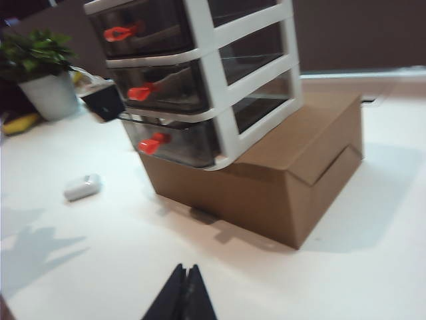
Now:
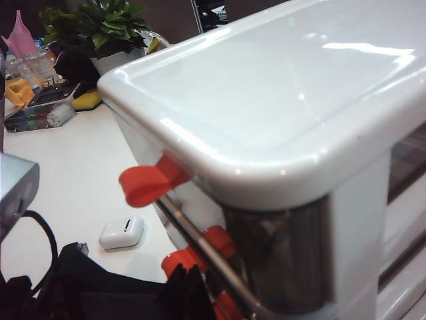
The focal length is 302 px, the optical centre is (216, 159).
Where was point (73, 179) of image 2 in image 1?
[22, 174]
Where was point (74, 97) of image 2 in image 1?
[5, 124]
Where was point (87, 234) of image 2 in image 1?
[49, 198]
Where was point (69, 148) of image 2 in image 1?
[9, 159]
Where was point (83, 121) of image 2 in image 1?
[17, 140]
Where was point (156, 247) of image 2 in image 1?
[114, 188]
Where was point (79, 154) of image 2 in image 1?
[21, 160]
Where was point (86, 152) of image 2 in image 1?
[29, 157]
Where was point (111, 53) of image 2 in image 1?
[41, 76]
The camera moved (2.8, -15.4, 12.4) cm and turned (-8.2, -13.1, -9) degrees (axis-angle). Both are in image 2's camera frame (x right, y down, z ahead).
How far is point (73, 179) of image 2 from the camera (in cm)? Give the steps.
In image 1: (22, 174)
Lens distortion: small
With the camera's turn undone = (22, 174) rotated by (8.2, 13.1, 9) degrees = (110, 109)
Shift in y = 109 - 179 = -70 px
Pixels from centre = 109 - 159 = -50 px
Depth = (focal length * move down - pixels from centre * move ahead) / shift = (302 * (-15.4) - (-50) * 12.4) / (-70) = (-4650.8 - (-620)) / (-70) = -4030.8 / (-70) = 57.6 cm
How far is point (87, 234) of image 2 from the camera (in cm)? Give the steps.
In image 1: (49, 198)
Lens distortion: small
With the camera's turn undone = (49, 198) rotated by (8.2, 13.1, 9) degrees = (130, 134)
Shift in y = 134 - 234 = -100 px
Pixels from centre = 134 - 159 = -25 px
Depth = (focal length * move down - pixels from centre * move ahead) / shift = (302 * (-15.4) - (-25) * 12.4) / (-100) = (-4650.8 - (-310)) / (-100) = -4340.8 / (-100) = 43.4 cm
